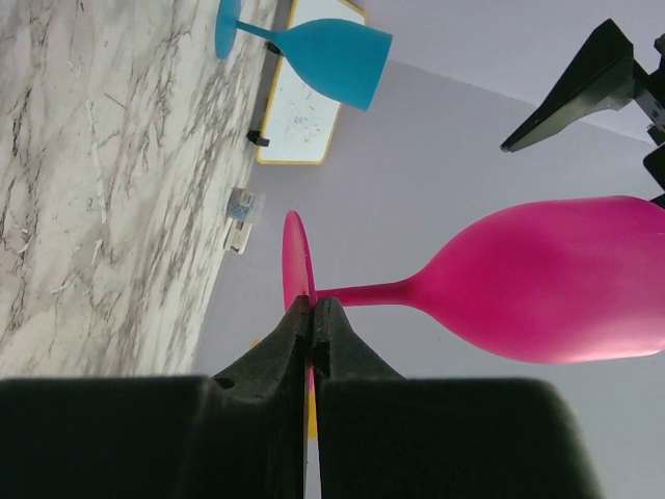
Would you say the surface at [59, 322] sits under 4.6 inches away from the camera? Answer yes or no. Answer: no
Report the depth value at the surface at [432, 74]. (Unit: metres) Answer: approximately 0.913 metres
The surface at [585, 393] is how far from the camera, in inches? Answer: approximately 32.7 inches
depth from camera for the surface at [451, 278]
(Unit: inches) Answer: approximately 6.8 inches
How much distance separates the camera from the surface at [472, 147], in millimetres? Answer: approximately 913 millimetres
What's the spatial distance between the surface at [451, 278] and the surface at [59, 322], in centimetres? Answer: approximately 24.3 centimetres
